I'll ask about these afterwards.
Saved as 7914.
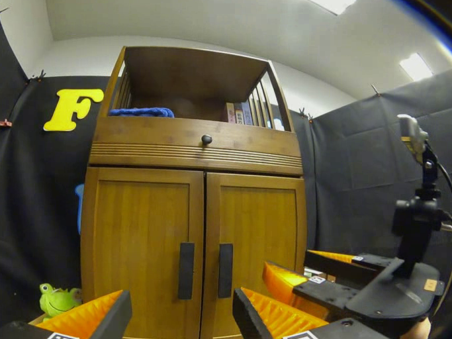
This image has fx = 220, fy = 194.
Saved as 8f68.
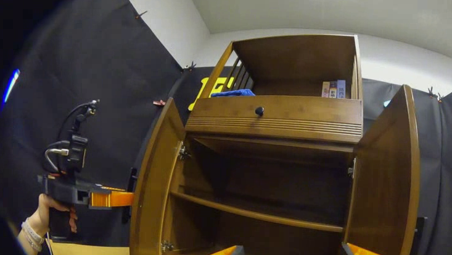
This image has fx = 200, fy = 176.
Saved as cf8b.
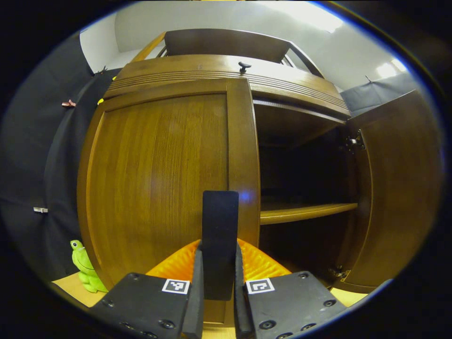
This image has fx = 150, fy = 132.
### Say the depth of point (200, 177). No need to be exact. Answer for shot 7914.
Somewhere near 50 centimetres.

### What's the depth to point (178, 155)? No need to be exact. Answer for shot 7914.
51 centimetres from the camera.

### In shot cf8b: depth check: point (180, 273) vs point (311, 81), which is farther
Probably point (311, 81).

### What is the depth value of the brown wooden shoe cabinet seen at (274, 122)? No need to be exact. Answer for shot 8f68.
54 centimetres from the camera.

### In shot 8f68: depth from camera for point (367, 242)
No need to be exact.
I'd say 18 centimetres.

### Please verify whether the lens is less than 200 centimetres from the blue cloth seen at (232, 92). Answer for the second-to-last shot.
yes

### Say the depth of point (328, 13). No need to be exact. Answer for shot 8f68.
Depth: 167 centimetres.

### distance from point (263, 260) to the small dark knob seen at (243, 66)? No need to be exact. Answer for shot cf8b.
Straight line: 34 centimetres.

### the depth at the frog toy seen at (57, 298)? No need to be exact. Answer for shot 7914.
I'd estimate 34 centimetres.

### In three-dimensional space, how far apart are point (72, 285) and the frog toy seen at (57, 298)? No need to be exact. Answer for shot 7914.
Around 40 centimetres, point to point.

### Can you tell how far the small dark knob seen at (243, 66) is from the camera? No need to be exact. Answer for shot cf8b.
I'd say 24 centimetres.

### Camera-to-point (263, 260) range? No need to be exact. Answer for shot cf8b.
Maybe 9 centimetres.

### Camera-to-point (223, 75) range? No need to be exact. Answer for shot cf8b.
Looks like 24 centimetres.

